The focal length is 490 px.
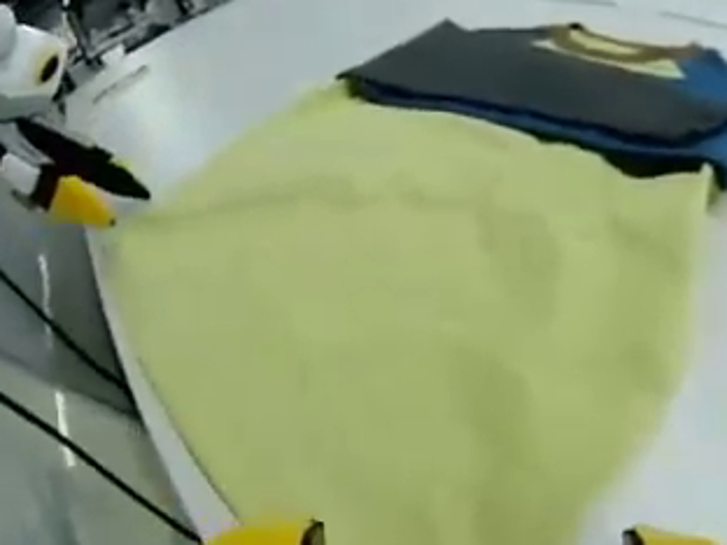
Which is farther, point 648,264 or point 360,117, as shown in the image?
point 360,117

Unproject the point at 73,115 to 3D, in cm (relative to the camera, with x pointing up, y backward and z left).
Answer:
(36.8, -97.9, 69.8)

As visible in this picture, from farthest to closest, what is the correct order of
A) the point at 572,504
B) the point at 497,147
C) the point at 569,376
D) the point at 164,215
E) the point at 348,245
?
the point at 164,215 → the point at 497,147 → the point at 348,245 → the point at 569,376 → the point at 572,504

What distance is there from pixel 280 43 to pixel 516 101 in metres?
0.502

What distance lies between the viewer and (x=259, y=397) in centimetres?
18.4

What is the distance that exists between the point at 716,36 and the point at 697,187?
299mm

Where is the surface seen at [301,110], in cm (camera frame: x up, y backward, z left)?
(13.3, -39.3, 5.4)

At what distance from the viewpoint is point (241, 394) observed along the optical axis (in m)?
0.188

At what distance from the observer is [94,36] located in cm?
469.2

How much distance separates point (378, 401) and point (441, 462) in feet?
0.110

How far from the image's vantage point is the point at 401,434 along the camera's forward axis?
5.98 inches

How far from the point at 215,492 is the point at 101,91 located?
120.9 centimetres

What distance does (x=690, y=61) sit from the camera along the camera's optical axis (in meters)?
0.285

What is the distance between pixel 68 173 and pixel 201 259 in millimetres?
165

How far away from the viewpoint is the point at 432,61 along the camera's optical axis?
37.9 centimetres

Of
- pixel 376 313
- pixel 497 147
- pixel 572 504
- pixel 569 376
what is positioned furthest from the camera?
pixel 497 147

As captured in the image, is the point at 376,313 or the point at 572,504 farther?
the point at 376,313

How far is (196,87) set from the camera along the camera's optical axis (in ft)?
2.085

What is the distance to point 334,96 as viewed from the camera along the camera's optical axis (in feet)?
1.290

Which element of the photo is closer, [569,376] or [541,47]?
[569,376]

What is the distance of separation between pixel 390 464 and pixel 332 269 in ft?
0.345

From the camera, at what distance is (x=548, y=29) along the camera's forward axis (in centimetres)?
39.6

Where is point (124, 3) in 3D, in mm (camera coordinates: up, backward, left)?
(3098, -4670, 2924)
